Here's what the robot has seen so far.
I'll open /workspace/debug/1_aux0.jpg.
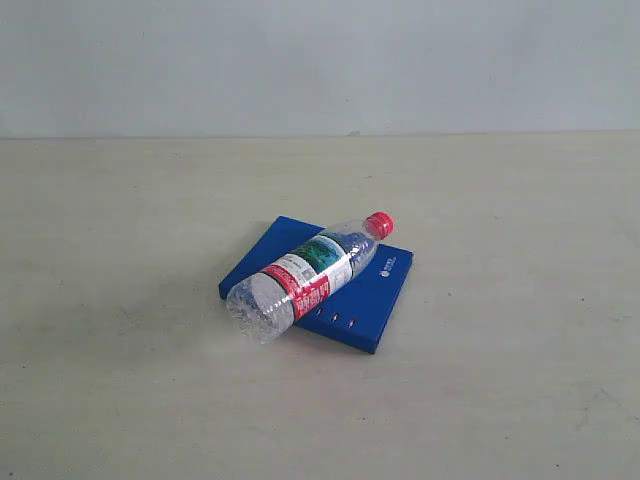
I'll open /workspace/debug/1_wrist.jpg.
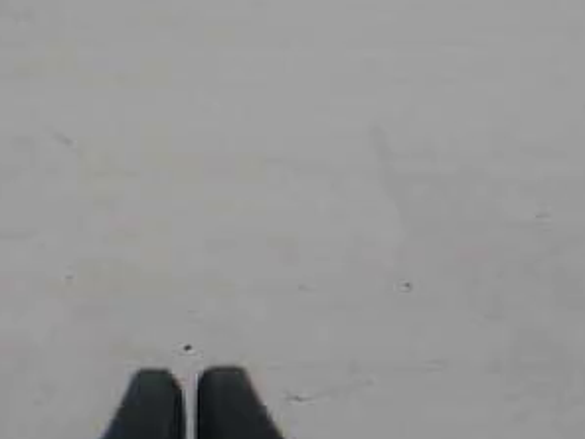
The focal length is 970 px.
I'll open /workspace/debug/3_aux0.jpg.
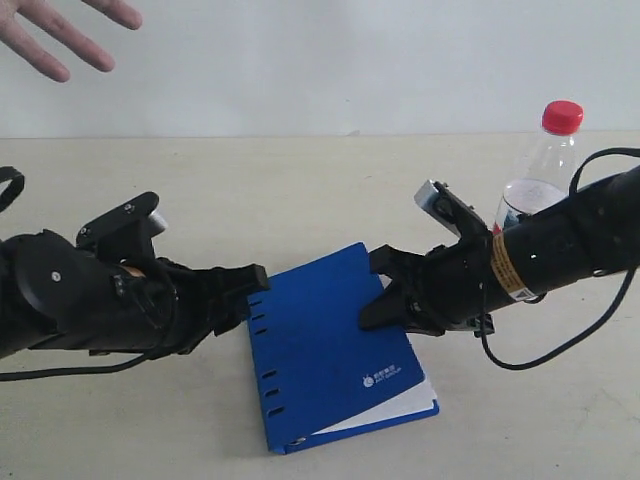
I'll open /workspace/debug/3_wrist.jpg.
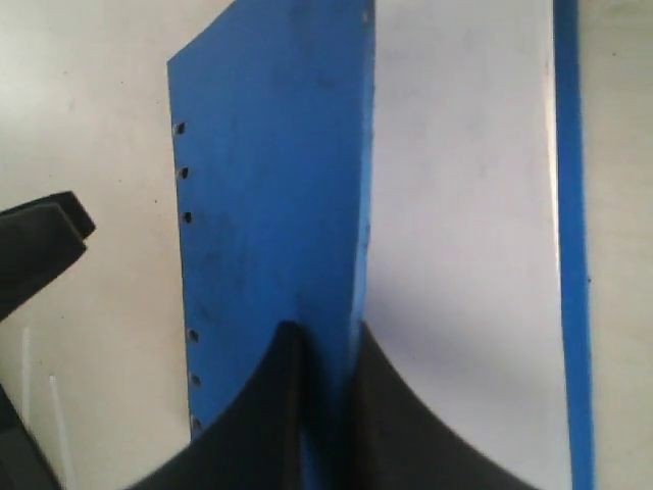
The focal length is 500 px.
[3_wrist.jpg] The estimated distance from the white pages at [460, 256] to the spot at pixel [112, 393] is 10.0 inches.
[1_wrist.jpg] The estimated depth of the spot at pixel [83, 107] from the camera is 19.9 inches.
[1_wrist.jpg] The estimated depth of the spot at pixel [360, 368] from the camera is 14.5 inches.
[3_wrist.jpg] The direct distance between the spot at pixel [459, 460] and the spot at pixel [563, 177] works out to 3.2 inches.
